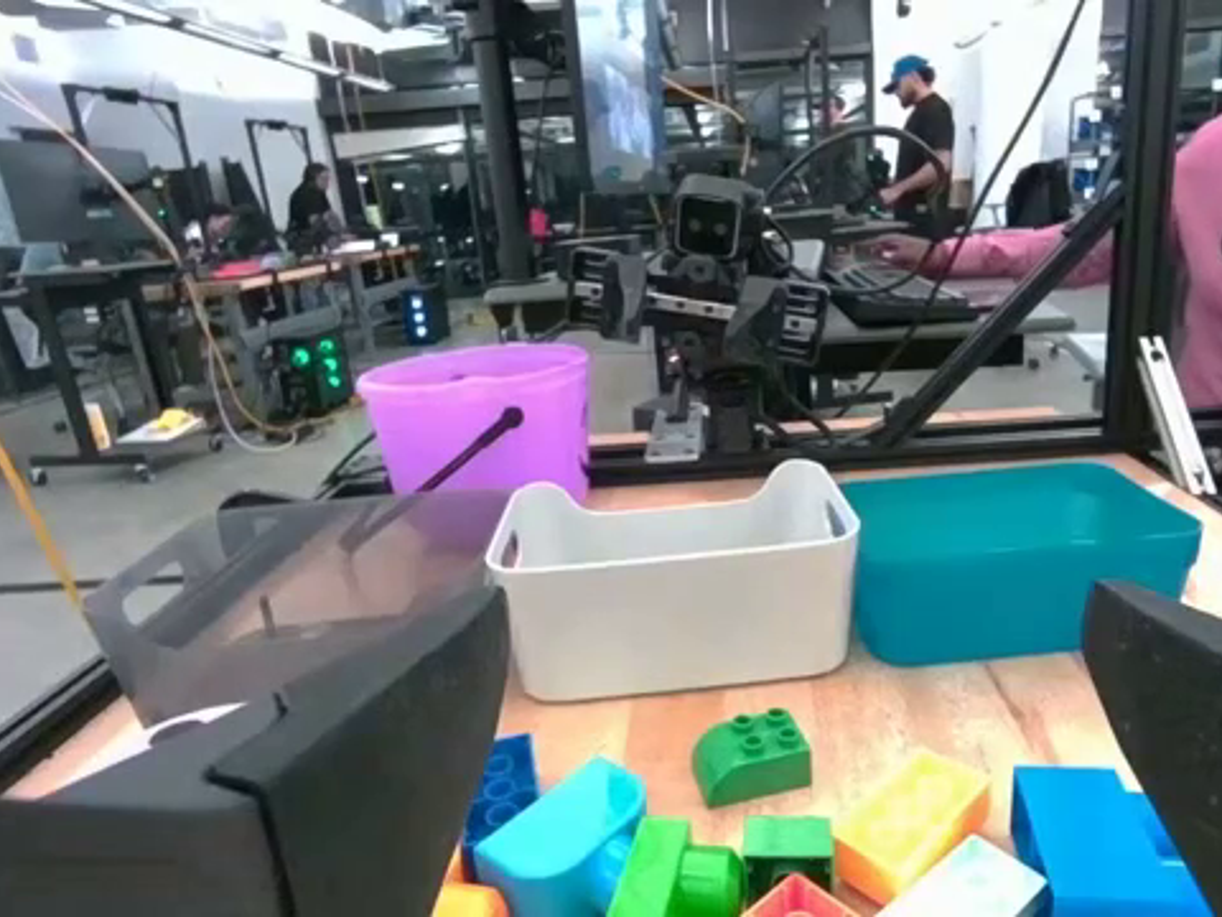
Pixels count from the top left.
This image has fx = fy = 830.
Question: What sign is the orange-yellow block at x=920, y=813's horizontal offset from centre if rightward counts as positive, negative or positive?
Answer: positive

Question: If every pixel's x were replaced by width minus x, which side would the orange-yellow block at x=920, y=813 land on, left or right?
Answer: left

